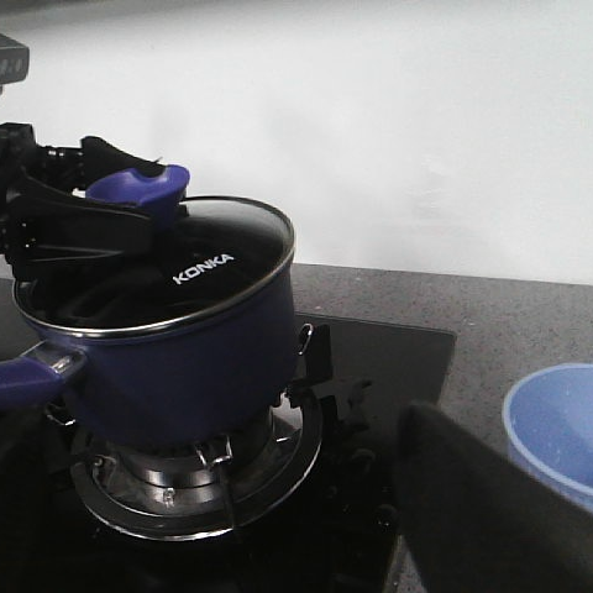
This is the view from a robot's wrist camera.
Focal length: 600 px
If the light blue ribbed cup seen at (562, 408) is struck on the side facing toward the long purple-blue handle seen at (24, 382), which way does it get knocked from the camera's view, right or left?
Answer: right
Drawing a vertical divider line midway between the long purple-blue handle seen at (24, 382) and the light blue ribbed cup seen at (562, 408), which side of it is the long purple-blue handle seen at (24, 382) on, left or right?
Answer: left
